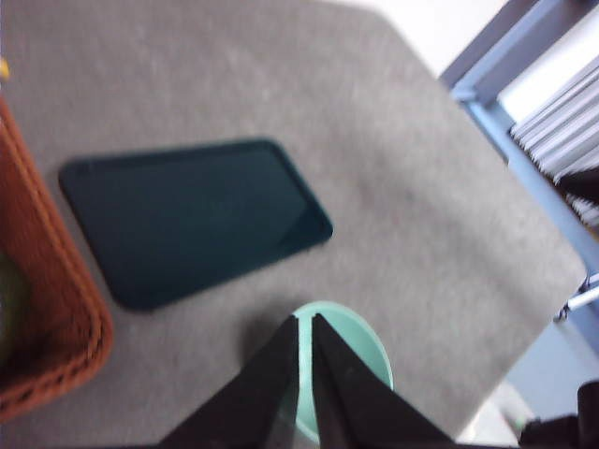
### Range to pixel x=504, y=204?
Around 831 mm

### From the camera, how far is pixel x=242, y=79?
Around 612 mm

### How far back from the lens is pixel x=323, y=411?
Around 101 mm

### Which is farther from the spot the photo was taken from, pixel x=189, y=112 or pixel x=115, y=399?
Pixel x=189, y=112

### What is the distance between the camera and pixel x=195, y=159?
Around 477 mm

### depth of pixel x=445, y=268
Around 615 mm

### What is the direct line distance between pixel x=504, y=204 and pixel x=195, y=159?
Around 622 mm

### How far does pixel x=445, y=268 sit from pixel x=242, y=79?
Around 400 mm

